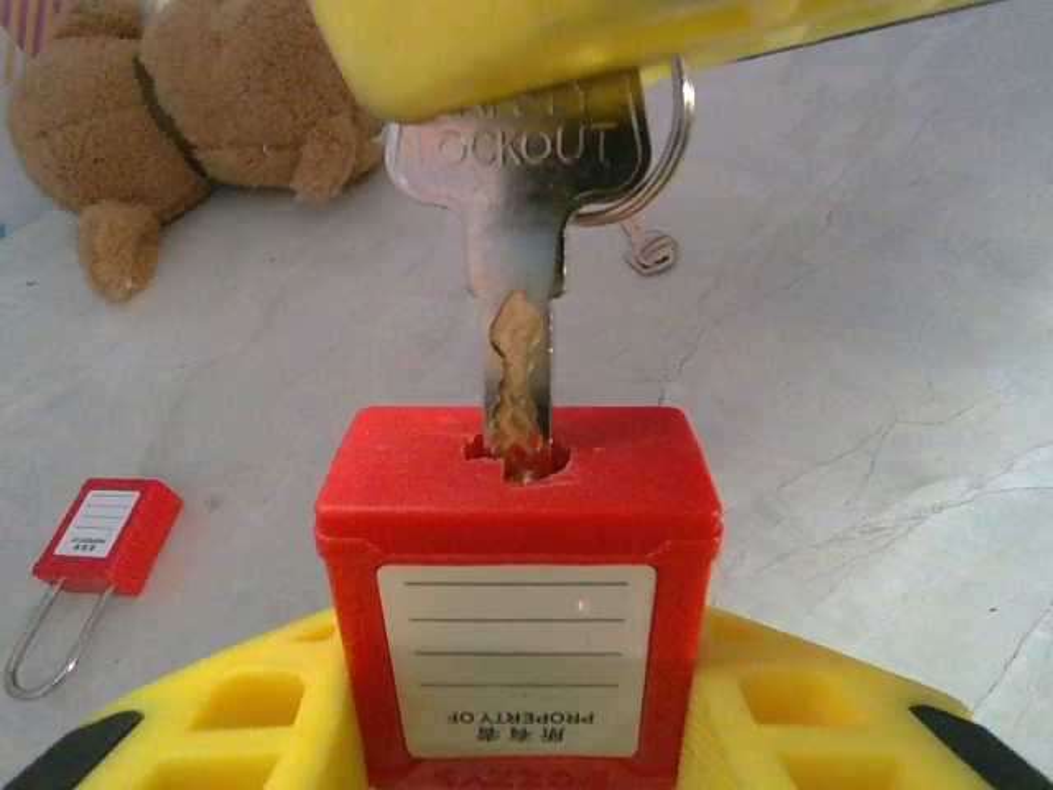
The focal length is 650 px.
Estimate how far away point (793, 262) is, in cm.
30.7
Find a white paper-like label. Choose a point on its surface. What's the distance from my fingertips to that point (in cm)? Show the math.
Where the fingertips would meet: at (522, 641), depth ≈ 9.3 cm
White paper-like label: at (520, 659), depth ≈ 6.5 cm
Ahead = object depth - fingertip depth = 6.5 - 9.3 = -2.8 cm
Right of the fingertips ≈ 0.0 cm
Down from the fingertips ≈ -0.9 cm
Distance = √(ahead² + right² + down²) = √((-2.8)² + 0.0² + (-0.9)²) = 2.9 cm
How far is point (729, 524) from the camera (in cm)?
23.5
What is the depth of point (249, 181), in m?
0.406
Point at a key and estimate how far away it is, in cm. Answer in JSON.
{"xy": [652, 250], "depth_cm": 32.6}
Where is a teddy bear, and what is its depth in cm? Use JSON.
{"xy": [137, 111], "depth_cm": 38.4}
